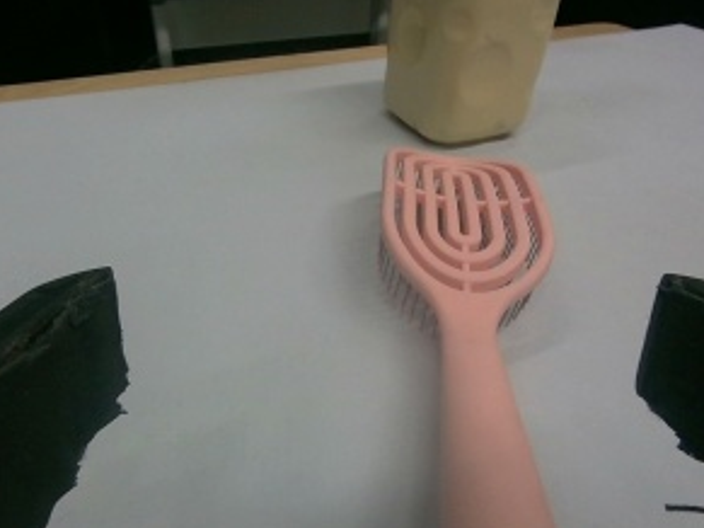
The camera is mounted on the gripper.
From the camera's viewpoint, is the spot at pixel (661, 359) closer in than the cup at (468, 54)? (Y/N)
Y.

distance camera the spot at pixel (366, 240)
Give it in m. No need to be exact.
Depth: 0.27 m.

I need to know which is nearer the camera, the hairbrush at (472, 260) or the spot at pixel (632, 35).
Should be the hairbrush at (472, 260).

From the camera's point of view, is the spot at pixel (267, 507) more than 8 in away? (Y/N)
N.

